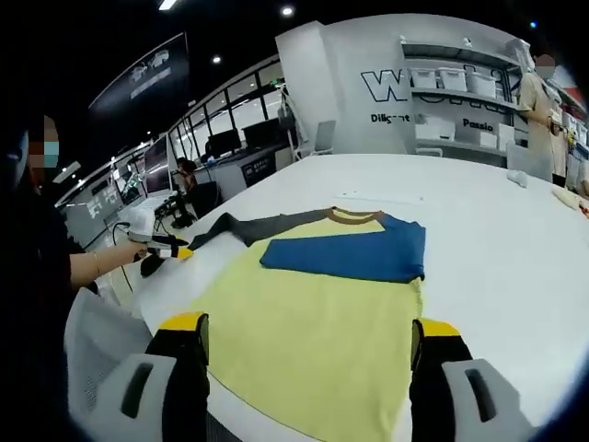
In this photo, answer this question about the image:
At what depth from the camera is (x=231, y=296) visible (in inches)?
11.83

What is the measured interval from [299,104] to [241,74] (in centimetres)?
203.7

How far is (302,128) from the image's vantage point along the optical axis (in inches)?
93.65

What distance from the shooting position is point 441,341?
6.7 centimetres

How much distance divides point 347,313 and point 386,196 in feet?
1.252

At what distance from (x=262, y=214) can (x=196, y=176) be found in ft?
8.455

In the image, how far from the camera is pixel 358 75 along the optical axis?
1.893m

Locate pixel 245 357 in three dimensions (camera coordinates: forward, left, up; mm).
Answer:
(202, 78, -164)

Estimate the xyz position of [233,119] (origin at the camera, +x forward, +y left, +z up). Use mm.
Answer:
(3694, 1658, 2551)

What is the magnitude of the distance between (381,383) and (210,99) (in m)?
5.408

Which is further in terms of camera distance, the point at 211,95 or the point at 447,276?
the point at 211,95

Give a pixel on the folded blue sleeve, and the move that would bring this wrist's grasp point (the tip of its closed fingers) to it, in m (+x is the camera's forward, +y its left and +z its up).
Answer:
(354, 256), offset (0.195, -0.073, 0.011)

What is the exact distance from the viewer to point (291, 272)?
0.326 m

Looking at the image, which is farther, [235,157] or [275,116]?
[275,116]

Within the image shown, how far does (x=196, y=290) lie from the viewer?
33.0cm

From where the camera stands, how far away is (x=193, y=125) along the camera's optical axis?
4.307 meters

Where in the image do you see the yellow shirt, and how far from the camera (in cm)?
(317, 336), 21.7 cm

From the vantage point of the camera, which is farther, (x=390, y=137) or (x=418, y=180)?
(x=390, y=137)

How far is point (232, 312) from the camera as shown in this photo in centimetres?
27.0
